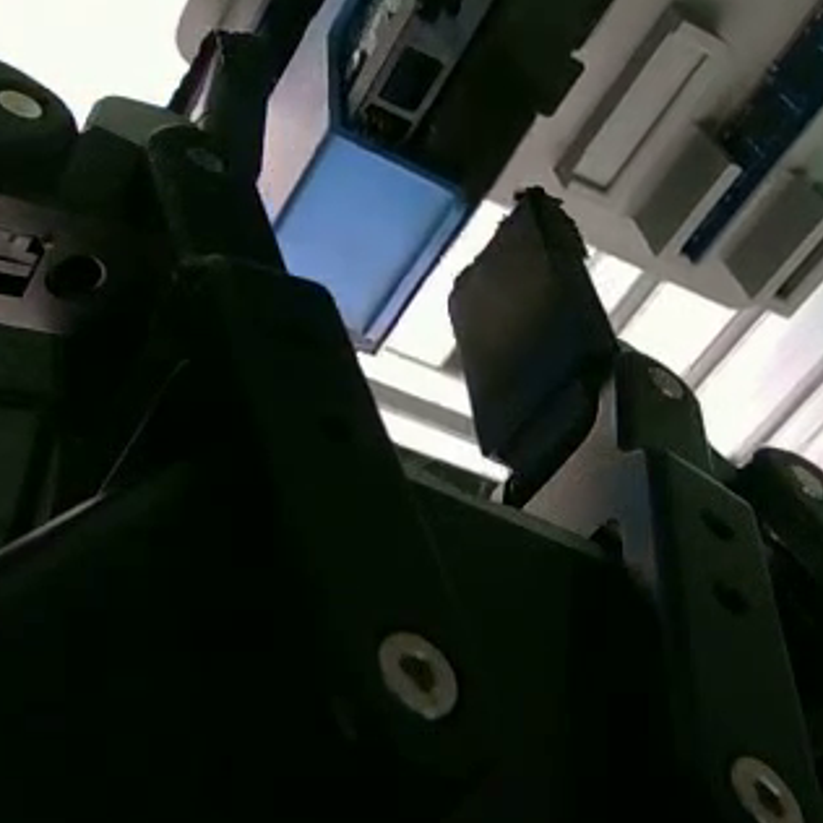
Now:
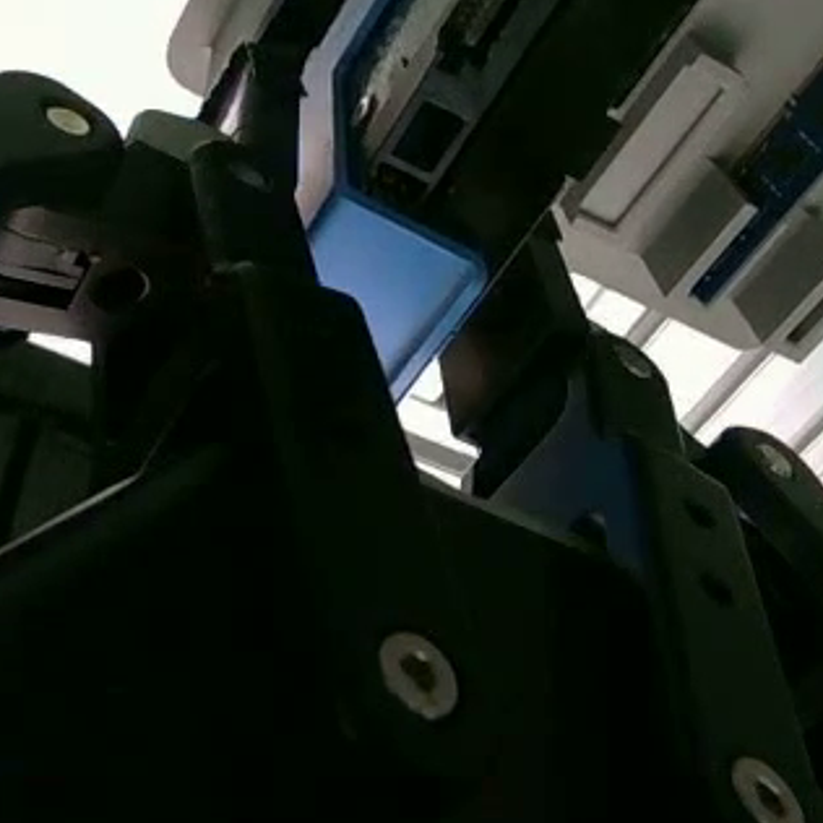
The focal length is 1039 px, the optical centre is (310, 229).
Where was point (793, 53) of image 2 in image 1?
[772, 20]
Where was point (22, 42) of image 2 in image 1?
[39, 28]
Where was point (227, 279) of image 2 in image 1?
moved
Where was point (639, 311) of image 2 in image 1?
[635, 274]
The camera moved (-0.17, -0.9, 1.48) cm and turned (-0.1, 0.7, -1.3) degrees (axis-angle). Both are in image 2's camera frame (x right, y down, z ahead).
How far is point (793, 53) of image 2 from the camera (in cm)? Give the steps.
In image 1: (772, 20)
Lens distortion: small
With the camera's turn undone = (772, 20) rotated by (0.1, -0.7, 1.3) degrees = (762, 30)
Parallax in x = 762 − 793 = -31 px
Pixels from centre = 762 − 310 = 452 px
Depth = (focal length × move right − pixels from centre × move ahead) / parallax = (1039 × (-0.17) − 452 × 1.48) / (-31) = (-176.63 − 668.96) / (-31) = -845.59 / (-31) = 27.3 cm
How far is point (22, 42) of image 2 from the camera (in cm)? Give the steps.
In image 1: (39, 28)
Lens distortion: small
With the camera's turn undone = (39, 28) rotated by (0.1, -0.7, 1.3) degrees = (30, 19)
Parallax in y = 19 − 42 = -23 px
Pixels from centre = 19 − 229 = -210 px
Depth = (focal length × move down − pixels from centre × move ahead) / parallax = (1039 × (-0.9) − (-210) × 1.48) / (-23) = (-935.1 − (-310.8)) / (-23) = -624.3 / (-23) = 27.1 cm
